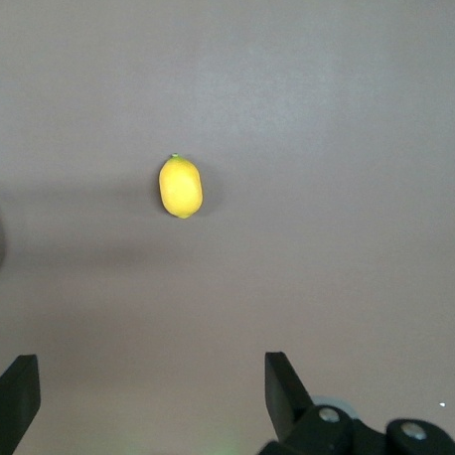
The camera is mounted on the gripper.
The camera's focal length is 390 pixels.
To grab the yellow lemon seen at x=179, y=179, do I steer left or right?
That's right.
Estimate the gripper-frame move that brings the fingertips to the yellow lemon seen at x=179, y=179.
Move the gripper 1.6 cm to the right, 7.0 cm up and 37.7 cm forward.
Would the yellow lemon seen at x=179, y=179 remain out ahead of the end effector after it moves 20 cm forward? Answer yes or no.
Yes.
